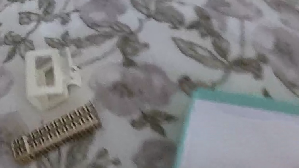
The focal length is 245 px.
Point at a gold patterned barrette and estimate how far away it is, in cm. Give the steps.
Position in the image: (56, 137)
Opposite edges: (48, 121), (60, 144)
Size in pixels = √((60 − 48)² + (144 − 121)²) = 26 px
True size ≈ 2.2 cm
Depth = focal length × true size / size in pixels = 245 × 2.2 / 26 = 20.7 cm
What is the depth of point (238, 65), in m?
0.218
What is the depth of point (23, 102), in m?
0.225
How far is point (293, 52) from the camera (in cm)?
21.7
